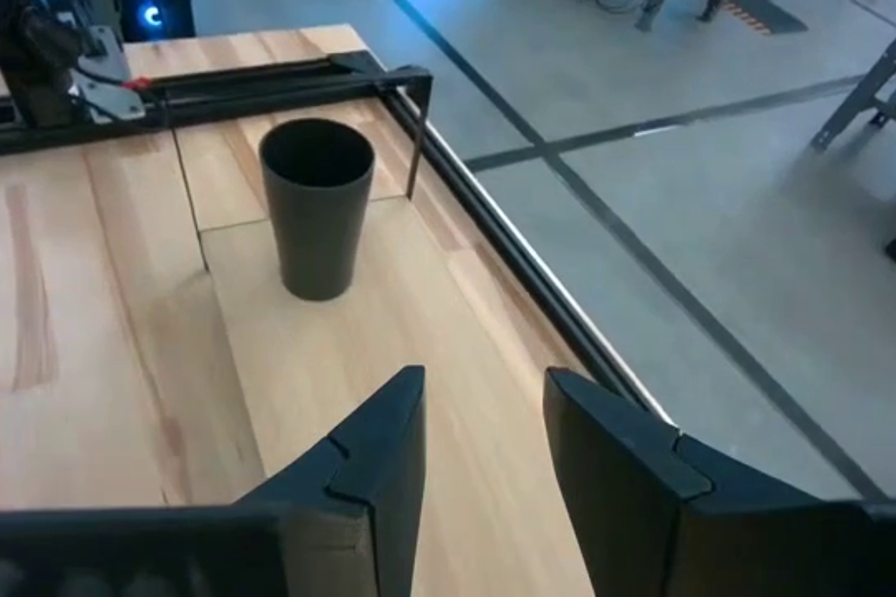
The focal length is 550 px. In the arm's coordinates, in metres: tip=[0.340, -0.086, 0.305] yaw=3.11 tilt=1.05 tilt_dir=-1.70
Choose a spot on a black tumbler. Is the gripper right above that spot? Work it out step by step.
Black tumbler: at (319, 156)
Where the gripper would land: below the picture
Error right in the picture ≈ -0.080 m
Error up in the picture ≈ 0.281 m
Picture right, in the arm's axes = (cos(yaw), sin(yaw)) = (cos(3.11), sin(3.11)) = (-1.000, 0.032)
Picture up, in the arm's axes = (-sin(yaw), cos(yaw)) = (-0.032, -1.000)
Move = error right × picture right + error up × picture up = -0.080 × (-1.000, 0.032) + 0.281 × (-0.032, -1.000) = (0.071, -0.284) m
Goal = tip + move = (0.340, -0.086) + (0.071, -0.284) = (0.411, -0.370) m
Distance to move = √(0.071² + (-0.284)²) = 0.293 m
Lined up (within 0.02 m)? 0.293 ≥ 0.02, so no
